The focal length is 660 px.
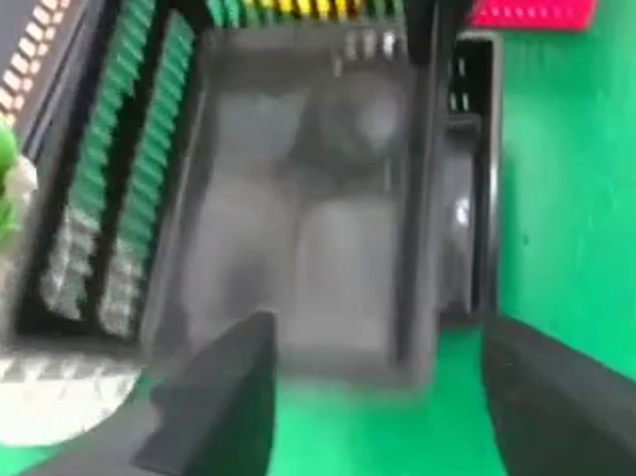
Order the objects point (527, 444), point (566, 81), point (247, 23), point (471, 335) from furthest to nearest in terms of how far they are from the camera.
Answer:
point (566, 81), point (471, 335), point (247, 23), point (527, 444)

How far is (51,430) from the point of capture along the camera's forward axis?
33.3 centimetres

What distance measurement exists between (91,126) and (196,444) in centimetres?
18.5

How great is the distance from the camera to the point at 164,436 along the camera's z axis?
0.065 metres

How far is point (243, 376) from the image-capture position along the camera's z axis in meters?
0.081

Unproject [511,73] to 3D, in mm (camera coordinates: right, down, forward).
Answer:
(114, -96, 383)

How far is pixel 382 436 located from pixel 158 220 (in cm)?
14.6

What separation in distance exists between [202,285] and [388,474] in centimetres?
12.7

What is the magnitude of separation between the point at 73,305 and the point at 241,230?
0.069 m

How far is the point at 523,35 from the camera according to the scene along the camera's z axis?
394mm

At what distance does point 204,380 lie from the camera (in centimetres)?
8.0

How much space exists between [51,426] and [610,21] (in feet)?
1.253

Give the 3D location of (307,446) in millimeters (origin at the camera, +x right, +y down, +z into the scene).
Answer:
(-5, 101, 316)

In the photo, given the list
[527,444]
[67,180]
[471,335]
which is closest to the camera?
[527,444]

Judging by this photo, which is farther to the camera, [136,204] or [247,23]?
[247,23]

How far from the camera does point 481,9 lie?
15.29 inches

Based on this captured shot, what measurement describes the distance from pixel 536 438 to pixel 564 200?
275mm

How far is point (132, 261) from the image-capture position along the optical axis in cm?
24.6

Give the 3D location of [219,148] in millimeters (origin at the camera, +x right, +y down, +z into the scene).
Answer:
(-42, -38, 276)

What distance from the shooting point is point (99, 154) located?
23.0 centimetres

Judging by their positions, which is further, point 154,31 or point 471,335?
point 471,335

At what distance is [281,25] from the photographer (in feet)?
0.905

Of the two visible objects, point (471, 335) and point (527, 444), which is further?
point (471, 335)
